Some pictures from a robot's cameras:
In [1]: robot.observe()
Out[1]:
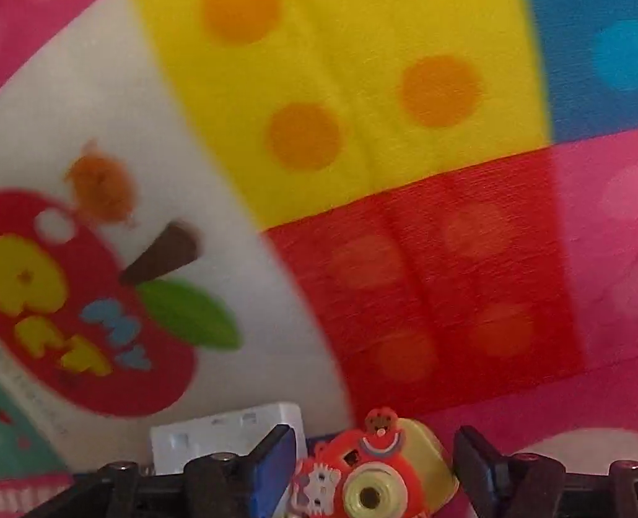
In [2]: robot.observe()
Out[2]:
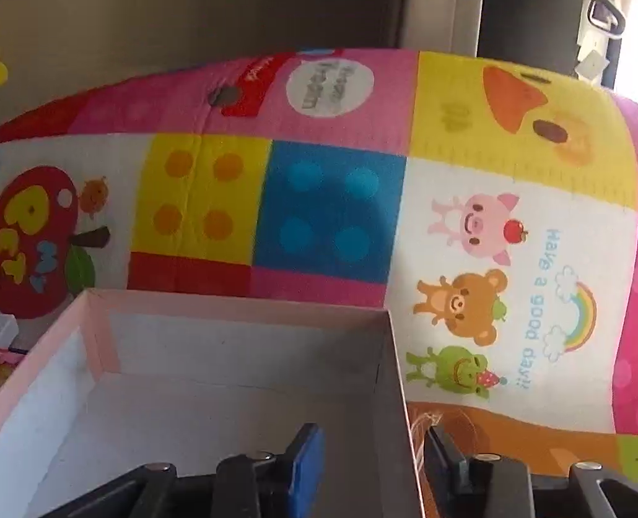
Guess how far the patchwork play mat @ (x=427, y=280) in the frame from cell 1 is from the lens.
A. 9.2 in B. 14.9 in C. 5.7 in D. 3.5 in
C
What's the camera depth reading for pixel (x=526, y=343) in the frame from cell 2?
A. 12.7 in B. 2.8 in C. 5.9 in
A
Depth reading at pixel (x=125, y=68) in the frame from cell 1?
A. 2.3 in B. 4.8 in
B
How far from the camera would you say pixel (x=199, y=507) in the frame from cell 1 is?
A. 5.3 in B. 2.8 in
B
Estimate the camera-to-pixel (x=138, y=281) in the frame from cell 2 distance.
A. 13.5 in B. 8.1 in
A
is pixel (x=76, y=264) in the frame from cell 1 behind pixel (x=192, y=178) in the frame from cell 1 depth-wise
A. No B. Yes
B
